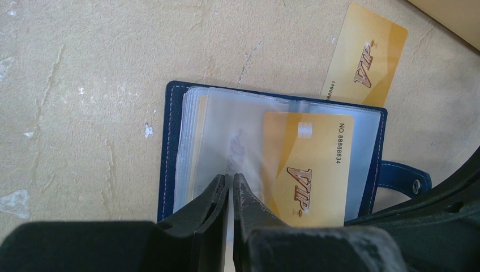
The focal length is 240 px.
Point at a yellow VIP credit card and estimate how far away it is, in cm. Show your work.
Location: (372, 38)
Edges: (351, 102), (379, 16)
Span in the image = √((379 − 351)² + (102 − 16)²) = 90 px
Actual span ≈ 6.5 cm
Distance = focal length × actual span ÷ span in the image = 240 × 6.5 ÷ 90 = 17.3 cm
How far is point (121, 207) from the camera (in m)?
0.154
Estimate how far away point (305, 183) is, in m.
0.162
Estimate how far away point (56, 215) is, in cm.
14.6
